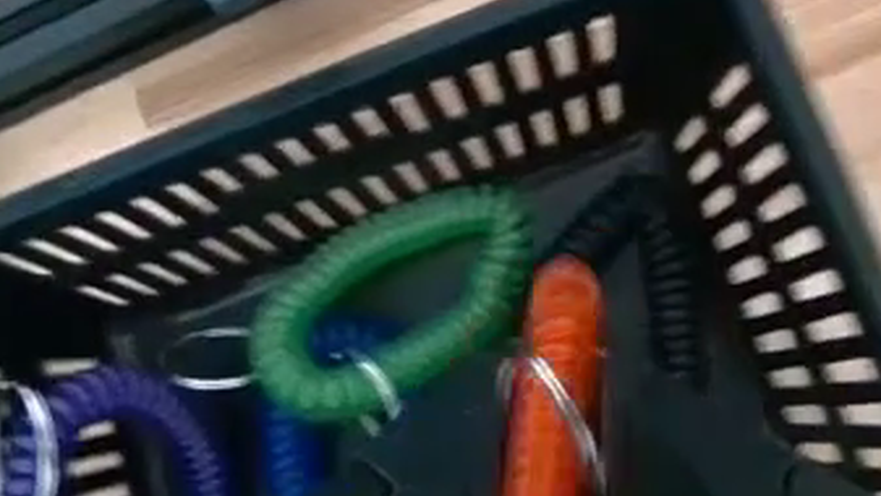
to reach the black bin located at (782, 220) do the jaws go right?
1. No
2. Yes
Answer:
2
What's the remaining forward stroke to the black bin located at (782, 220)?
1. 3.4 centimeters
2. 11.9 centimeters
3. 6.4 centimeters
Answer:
1
